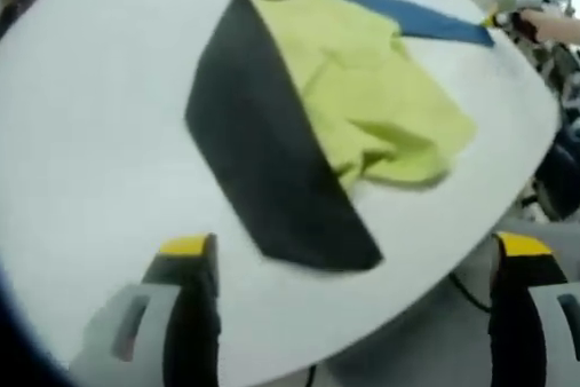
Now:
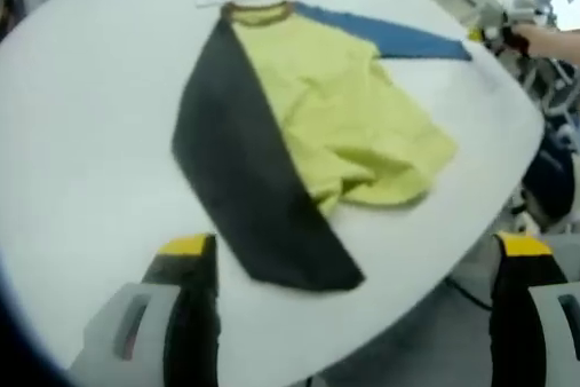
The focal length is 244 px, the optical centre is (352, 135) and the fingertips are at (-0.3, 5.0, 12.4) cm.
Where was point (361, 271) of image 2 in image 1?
[379, 250]
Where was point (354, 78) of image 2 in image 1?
[374, 53]
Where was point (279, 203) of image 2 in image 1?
[299, 173]
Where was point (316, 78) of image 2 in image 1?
[336, 51]
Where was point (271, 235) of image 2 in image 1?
[288, 209]
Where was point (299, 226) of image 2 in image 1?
[318, 199]
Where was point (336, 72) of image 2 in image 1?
[356, 46]
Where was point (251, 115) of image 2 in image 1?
[270, 83]
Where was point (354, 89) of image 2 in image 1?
[374, 64]
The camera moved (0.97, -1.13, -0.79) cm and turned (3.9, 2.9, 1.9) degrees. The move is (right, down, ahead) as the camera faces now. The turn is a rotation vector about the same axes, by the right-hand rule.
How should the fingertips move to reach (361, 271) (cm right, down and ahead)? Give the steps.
Match in image 1: (379, 250)
Lens distortion: too large to triangulate
Estimated depth: about 20.5 cm
Right of the camera: about 0.8 cm
Down from the camera: about 12.9 cm
From the fingertips = (right, down, depth) - fingertips = (0.8, 12.9, 20.5) - (-0.3, 5.0, 12.4) = (1.1, 7.9, 8.1) cm
If I closed now, would that point be between the fingertips? no
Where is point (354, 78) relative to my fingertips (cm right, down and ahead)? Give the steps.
Match in image 1: (374, 53)
Lens distortion: small
With the camera's turn undone = (374, 53) rotated by (-3.9, -2.9, -1.9) degrees = (359, 71)
Shift in y = 71 - 78 = -7 px, too small to triangulate
Estimated depth: about 33.3 cm
Right of the camera = (x - centre x) * depth / focal length = (354 - 352) * 33.3 / 244 = 0.3 cm
Down from the camera = (y - centre y) * depth / focal length = (78 - 135) * 33.3 / 244 = -7.8 cm
From the fingertips = (right, down, depth) - fingertips = (0.3, -7.8, 33.3) - (-0.3, 5.0, 12.4) = (0.6, -12.8, 20.9) cm
If I closed now, would that point be between the fingertips? no
